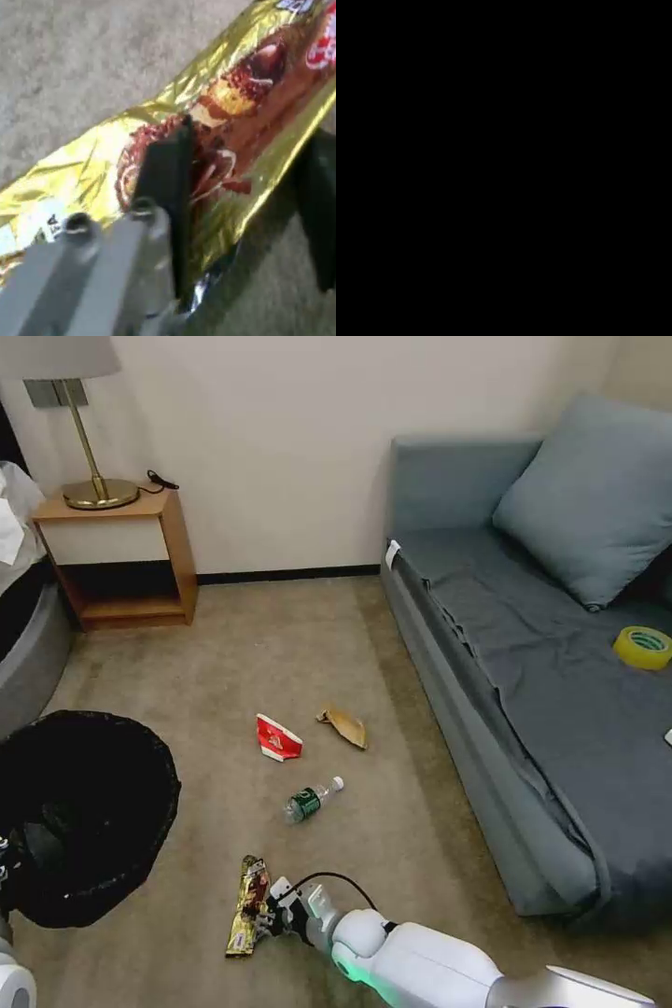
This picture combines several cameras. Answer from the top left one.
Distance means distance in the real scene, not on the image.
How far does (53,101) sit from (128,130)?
5.3cm

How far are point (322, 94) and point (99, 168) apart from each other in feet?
0.265

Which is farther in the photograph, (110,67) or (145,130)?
(110,67)

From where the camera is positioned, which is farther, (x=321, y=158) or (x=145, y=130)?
(x=145, y=130)

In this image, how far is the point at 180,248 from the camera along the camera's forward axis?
3.51 inches

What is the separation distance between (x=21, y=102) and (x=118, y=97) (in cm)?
5.1

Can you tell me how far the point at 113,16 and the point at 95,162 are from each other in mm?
73

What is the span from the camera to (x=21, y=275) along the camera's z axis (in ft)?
0.241

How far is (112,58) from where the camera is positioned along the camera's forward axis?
162 mm

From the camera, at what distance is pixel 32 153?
15.4cm

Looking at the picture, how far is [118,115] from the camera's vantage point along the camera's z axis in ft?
0.436

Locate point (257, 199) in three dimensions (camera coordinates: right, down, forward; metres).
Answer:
(0.028, 0.007, 0.097)

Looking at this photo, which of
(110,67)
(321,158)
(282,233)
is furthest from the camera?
(110,67)

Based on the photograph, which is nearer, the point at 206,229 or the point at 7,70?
the point at 206,229

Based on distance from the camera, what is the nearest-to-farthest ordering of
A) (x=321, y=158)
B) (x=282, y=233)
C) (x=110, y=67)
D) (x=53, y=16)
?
(x=321, y=158) < (x=282, y=233) < (x=110, y=67) < (x=53, y=16)

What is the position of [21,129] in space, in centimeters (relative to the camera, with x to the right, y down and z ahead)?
(-6.7, -1.4, 16.0)

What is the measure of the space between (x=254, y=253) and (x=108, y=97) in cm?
8.4

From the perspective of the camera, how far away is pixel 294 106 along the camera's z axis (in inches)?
4.07

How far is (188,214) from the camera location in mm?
101

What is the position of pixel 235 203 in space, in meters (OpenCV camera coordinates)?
(0.022, 0.008, 0.102)

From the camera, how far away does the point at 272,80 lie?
0.115 m

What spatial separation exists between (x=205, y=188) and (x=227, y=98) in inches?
1.15

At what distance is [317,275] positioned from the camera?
102 millimetres
